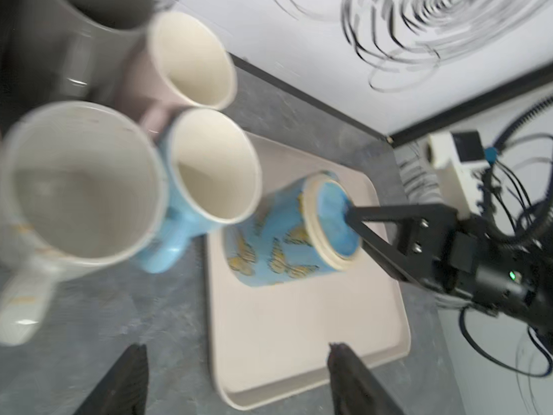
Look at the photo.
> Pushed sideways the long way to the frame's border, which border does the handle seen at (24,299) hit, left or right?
right
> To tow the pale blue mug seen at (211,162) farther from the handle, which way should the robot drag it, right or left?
right
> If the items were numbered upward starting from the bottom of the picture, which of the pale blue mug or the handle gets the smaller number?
the handle
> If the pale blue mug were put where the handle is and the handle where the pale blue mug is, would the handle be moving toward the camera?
no
